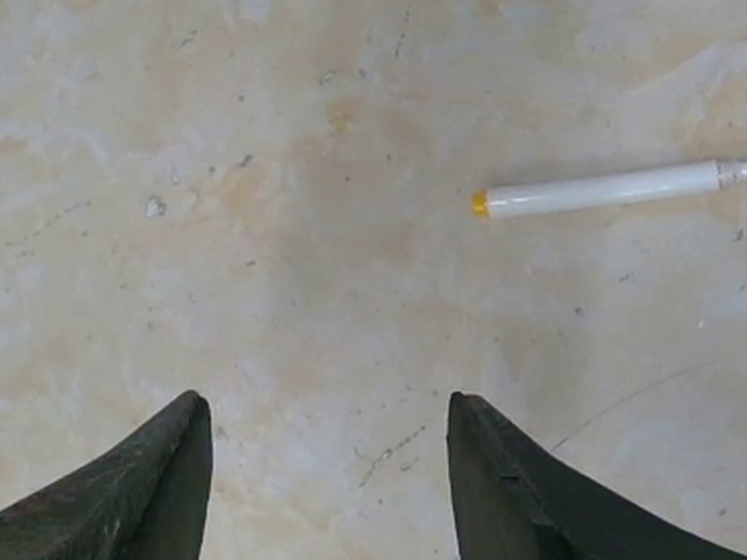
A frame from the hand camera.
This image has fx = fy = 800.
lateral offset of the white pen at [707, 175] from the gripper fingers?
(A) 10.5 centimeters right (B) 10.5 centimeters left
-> A
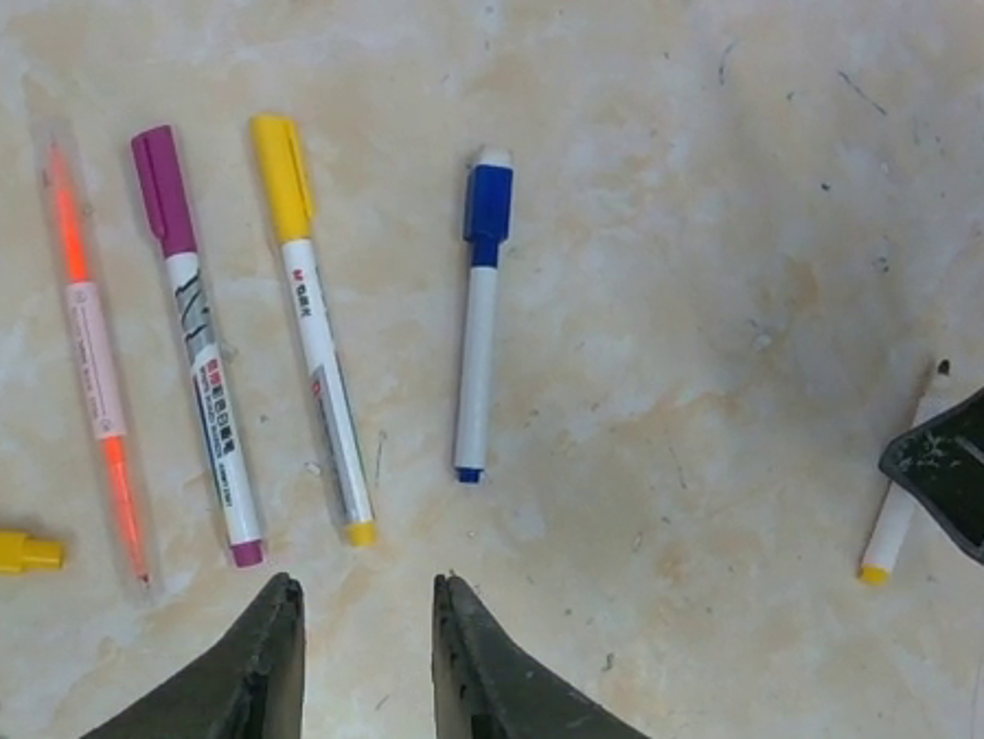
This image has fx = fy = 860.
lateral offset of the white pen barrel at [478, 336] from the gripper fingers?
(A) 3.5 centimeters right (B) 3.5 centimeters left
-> A
